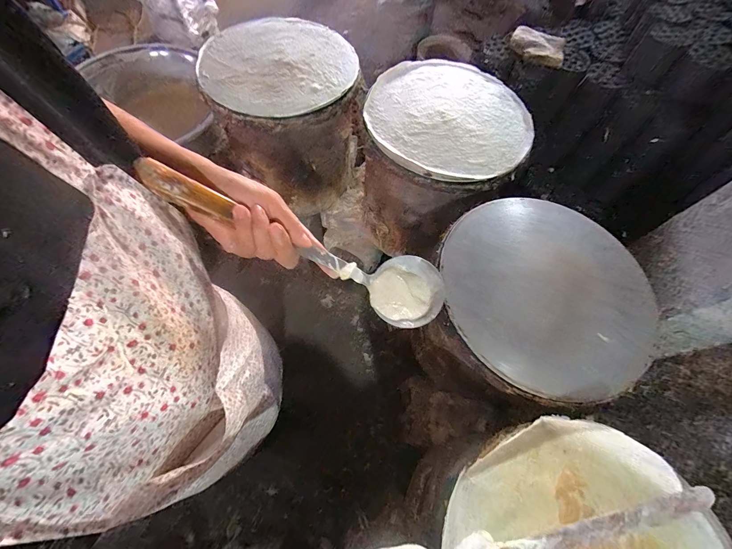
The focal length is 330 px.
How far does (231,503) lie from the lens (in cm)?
116.2

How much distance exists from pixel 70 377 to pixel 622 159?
3.981ft

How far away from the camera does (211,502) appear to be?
3.809 ft

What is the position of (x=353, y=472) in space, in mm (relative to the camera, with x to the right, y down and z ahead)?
(-47, 736, 1212)

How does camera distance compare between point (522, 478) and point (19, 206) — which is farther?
point (522, 478)

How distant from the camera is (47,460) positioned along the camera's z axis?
0.177m

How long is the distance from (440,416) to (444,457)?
157 mm

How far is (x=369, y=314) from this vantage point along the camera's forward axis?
1468 millimetres

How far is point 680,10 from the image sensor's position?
848 millimetres

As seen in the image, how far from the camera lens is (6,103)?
19.2 cm

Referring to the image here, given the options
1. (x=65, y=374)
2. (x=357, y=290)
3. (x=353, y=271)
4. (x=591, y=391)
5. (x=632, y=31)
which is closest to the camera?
(x=65, y=374)

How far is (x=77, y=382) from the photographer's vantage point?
194mm

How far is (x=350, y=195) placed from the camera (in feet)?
3.795

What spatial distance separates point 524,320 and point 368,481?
954mm

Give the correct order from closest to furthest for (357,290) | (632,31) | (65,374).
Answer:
(65,374)
(632,31)
(357,290)

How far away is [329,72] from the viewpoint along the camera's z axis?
84.1 centimetres

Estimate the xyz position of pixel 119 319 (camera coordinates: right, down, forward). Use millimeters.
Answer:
(-173, 32, 229)

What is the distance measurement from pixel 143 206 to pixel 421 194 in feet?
1.944

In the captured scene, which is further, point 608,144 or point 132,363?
point 608,144

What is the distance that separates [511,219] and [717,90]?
0.618m

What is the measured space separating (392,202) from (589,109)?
2.051 feet

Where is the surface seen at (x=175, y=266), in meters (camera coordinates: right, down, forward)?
(-0.163, -0.007, 0.279)
